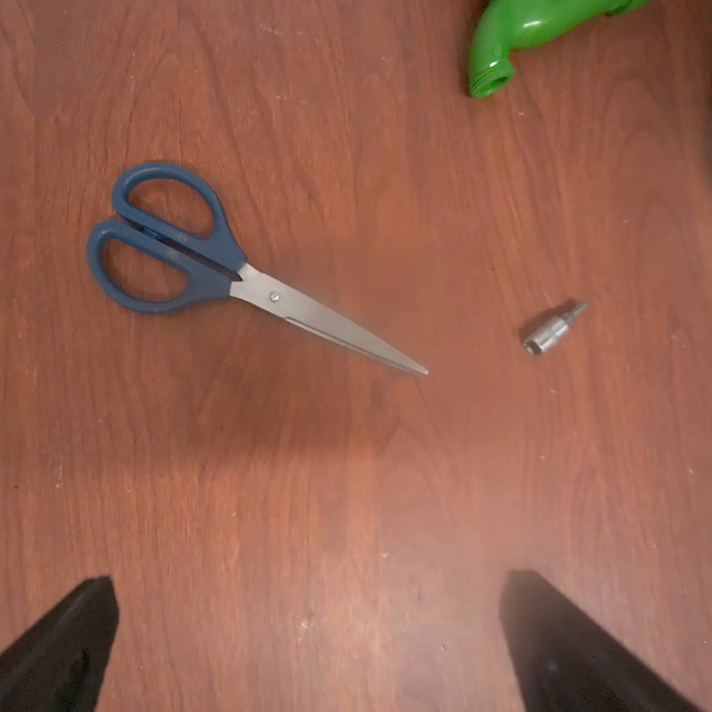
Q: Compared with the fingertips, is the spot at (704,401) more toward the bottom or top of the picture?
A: Top.
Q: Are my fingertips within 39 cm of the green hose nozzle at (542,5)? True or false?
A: True.
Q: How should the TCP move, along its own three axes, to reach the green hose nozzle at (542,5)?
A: 10.6 cm right, 13.5 cm up, 17.8 cm forward.
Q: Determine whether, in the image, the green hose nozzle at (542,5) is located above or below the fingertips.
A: Above.
